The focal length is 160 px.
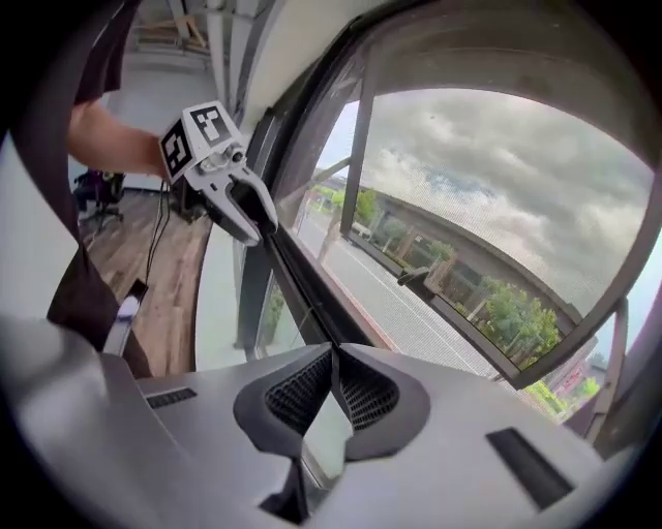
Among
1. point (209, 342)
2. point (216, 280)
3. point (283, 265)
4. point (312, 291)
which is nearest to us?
point (312, 291)

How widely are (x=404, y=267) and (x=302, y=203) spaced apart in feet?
1.359

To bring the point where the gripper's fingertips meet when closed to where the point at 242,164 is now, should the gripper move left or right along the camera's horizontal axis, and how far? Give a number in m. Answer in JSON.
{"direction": "left", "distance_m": 0.121}

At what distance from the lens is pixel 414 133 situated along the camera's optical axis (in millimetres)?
334

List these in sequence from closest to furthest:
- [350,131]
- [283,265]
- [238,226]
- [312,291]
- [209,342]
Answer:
[238,226] → [312,291] → [283,265] → [350,131] → [209,342]

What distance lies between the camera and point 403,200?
42.1cm

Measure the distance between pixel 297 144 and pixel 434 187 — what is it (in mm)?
408

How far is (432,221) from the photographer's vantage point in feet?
1.201

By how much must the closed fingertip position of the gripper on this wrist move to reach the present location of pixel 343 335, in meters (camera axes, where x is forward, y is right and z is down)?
(0.088, 0.022, 0.036)

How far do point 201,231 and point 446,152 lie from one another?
109.03 inches

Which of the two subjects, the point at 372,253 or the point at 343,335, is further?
the point at 372,253

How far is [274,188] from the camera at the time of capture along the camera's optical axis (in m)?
0.444

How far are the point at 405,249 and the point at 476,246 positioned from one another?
0.643 ft

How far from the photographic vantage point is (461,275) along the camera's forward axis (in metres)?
0.321

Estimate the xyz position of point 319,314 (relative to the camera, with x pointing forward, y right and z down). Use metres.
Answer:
(0.230, -0.020, 0.072)

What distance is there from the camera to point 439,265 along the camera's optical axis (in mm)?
368

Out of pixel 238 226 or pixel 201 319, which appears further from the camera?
pixel 201 319

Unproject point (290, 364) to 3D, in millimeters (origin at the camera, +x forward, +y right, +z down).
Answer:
(75, -23, 52)

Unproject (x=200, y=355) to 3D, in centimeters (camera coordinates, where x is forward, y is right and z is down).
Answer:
(67.0, -76.9, 51.7)

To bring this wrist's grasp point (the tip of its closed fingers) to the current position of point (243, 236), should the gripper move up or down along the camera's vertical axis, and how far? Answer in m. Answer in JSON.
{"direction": "up", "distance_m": 0.095}

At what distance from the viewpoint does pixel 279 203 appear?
1.564 feet

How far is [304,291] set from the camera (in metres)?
0.266

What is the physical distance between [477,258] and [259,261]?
70.3 cm

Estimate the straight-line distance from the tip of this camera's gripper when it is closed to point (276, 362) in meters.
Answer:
0.039

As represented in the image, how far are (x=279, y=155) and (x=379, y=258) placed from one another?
1.536 ft

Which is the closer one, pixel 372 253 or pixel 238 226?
pixel 238 226

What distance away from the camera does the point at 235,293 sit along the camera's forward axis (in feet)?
3.887
